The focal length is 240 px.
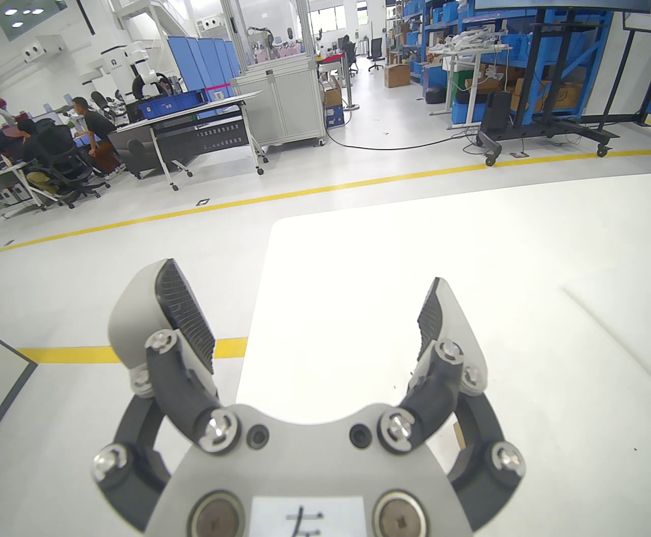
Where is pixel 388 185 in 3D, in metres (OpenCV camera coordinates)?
(0.607, -0.695, 2.037)

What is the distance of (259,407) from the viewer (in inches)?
10.74

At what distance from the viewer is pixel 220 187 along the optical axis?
2654 mm

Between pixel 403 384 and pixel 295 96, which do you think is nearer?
pixel 403 384

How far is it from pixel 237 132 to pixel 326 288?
9.440 feet

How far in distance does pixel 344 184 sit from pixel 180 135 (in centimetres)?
201.1

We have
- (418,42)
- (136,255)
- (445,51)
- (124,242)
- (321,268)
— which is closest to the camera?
(321,268)

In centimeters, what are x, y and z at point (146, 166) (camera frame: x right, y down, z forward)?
(-253.2, -150.9, 348.7)

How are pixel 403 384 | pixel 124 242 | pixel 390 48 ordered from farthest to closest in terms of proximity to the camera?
pixel 390 48
pixel 124 242
pixel 403 384

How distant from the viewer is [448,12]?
3.26m

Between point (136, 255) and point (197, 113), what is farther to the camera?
point (197, 113)

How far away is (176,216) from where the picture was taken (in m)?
2.34

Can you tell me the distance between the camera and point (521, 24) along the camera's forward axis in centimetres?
223.4

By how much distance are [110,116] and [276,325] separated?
4.76 metres

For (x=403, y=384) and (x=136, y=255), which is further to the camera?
(x=136, y=255)

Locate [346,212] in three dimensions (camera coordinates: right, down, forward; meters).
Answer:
(0.062, -0.115, 0.508)

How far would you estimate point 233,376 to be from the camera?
1087mm

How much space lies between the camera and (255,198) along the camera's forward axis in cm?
230.6

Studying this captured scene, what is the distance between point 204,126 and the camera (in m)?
2.62

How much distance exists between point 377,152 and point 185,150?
2.21 metres

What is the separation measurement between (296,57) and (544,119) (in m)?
2.55

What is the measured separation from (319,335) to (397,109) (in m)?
4.48

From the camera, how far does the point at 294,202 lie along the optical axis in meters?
2.11
